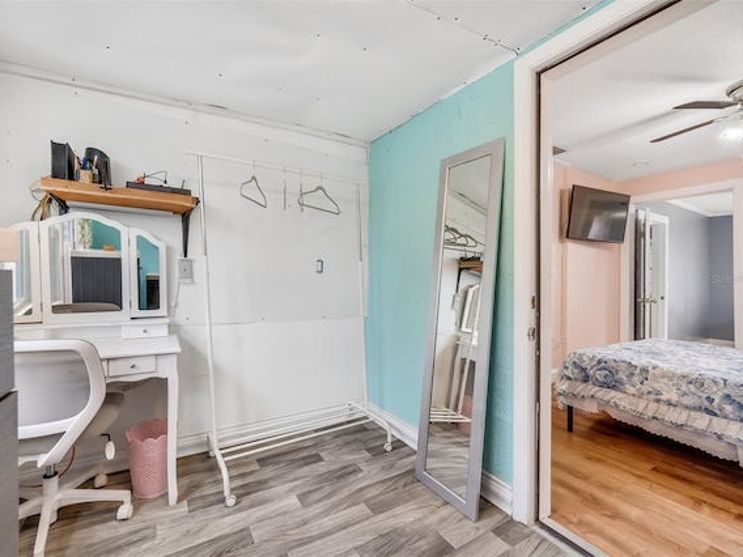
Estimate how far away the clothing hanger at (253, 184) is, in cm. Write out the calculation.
Endpoints: (250, 175), (266, 208)
Physical size ≈ 24.3 cm
Size in pixels = sqrt((266 - 250)^2 + (208 - 175)^2) = 37 px
Focal length ≈ 350 px
Distance = focal length * physical size / size in pixels = 350 * 24.3 / 37 = 229.9 cm
